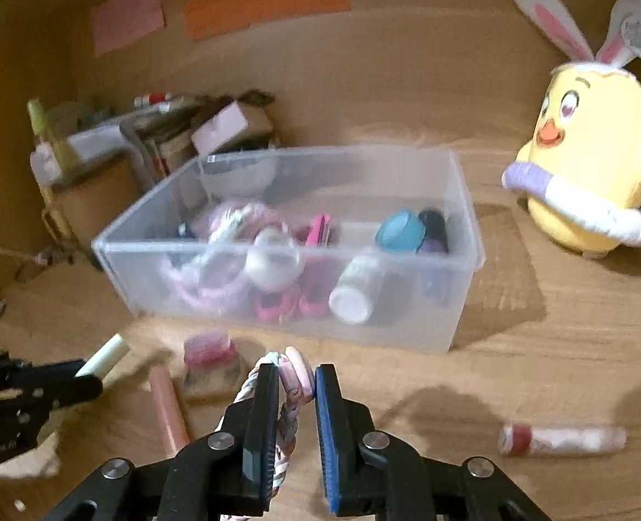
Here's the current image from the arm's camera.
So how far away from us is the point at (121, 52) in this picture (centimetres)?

37.3

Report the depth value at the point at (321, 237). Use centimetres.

30.1

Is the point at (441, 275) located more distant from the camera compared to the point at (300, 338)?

no

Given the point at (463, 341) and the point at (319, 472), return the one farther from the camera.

point at (463, 341)

